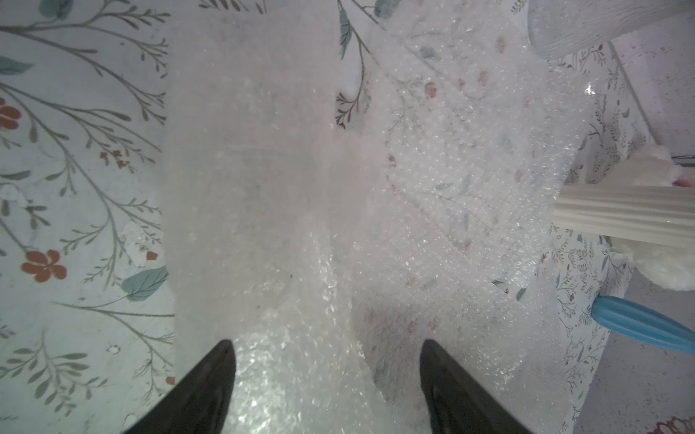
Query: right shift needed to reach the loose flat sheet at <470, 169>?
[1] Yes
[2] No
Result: 1
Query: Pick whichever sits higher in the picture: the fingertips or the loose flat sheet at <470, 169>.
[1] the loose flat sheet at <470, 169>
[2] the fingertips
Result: 1
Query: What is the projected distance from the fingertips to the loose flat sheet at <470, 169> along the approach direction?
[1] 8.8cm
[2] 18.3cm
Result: 2
